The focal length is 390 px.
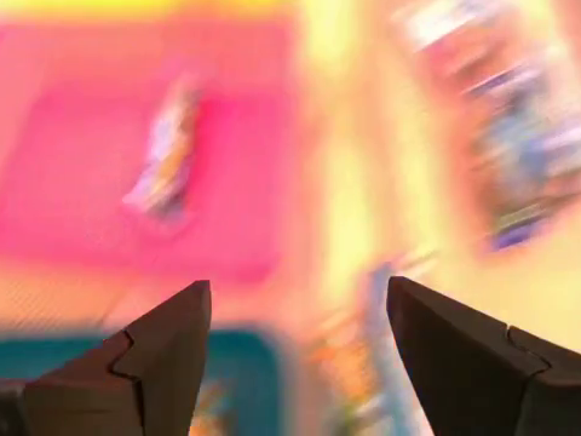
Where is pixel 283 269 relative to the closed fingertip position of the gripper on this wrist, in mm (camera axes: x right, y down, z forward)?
(-7, 14, 154)

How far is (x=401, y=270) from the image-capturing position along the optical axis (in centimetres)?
26.1

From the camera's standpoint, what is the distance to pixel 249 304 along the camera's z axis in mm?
254

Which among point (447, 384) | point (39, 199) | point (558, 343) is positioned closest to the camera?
point (447, 384)

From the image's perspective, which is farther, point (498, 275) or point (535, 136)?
point (535, 136)

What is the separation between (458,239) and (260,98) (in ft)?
0.600

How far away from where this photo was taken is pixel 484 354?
70mm

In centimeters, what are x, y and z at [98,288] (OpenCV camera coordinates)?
(-13.3, 4.9, 26.0)

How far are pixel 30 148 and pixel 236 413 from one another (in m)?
0.269

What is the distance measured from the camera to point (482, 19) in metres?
0.354

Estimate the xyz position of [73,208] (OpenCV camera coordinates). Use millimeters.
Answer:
(-165, -7, 285)

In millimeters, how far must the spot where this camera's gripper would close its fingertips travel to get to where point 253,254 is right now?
160

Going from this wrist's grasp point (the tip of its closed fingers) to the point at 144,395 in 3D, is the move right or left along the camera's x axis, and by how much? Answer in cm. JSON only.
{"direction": "left", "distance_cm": 2.5}

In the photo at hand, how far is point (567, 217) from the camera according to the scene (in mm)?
273

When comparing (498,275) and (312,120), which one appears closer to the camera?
(498,275)

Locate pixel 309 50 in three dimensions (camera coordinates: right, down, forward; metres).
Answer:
(0.016, -0.147, 0.346)

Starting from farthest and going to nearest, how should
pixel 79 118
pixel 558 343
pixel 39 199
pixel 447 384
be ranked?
1. pixel 79 118
2. pixel 39 199
3. pixel 558 343
4. pixel 447 384

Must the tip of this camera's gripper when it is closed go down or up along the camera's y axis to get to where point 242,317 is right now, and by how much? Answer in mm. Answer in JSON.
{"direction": "down", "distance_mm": 44}

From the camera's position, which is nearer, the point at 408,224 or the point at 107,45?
the point at 408,224

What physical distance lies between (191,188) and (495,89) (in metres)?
0.250

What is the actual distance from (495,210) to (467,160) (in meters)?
0.042

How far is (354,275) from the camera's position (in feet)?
0.853

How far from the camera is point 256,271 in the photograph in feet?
0.861

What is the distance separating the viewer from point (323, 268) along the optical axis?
0.862ft

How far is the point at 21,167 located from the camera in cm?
30.3

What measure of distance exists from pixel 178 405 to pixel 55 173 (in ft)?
0.943
